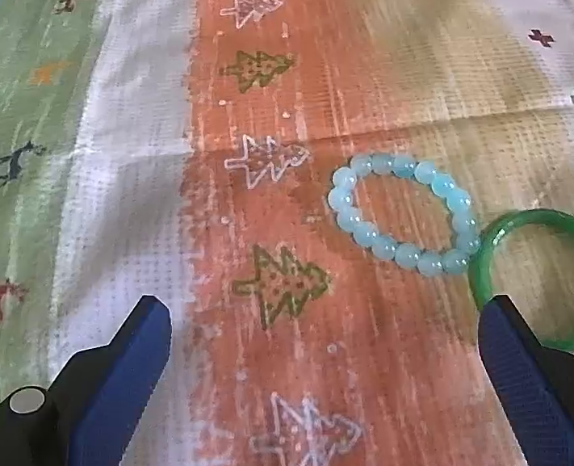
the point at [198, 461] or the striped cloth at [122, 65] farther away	the striped cloth at [122, 65]
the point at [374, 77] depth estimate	271 millimeters
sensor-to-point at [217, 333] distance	204 millimeters
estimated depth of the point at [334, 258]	220 millimeters
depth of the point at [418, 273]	214 millimeters
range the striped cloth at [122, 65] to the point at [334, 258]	183 millimeters
